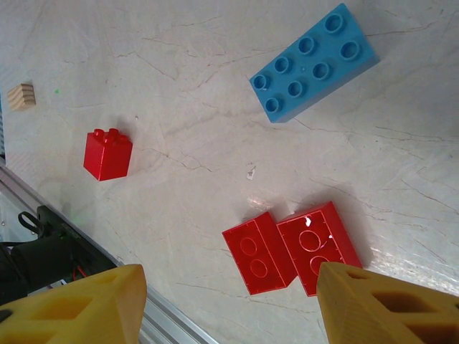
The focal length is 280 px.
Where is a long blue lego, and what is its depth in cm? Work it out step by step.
Pixel: (333, 53)
Edge pixels: (259, 98), (361, 31)
Size in pixels = √((361 − 259)² + (98 − 31)²) = 122 px
Physical size ≈ 6.3 cm
Depth = focal length × physical size / size in pixels = 280 × 6.3 / 122 = 14.5 cm
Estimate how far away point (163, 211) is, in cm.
27.4
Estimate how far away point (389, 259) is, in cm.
16.0
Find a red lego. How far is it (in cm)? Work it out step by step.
Pixel: (259, 251)
Edge pixels: (245, 222), (276, 289)
Size in pixels = √((276 − 245)² + (289 − 222)²) = 74 px
Physical size ≈ 4.8 cm
Depth = focal length × physical size / size in pixels = 280 × 4.8 / 74 = 18.2 cm
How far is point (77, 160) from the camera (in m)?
0.358
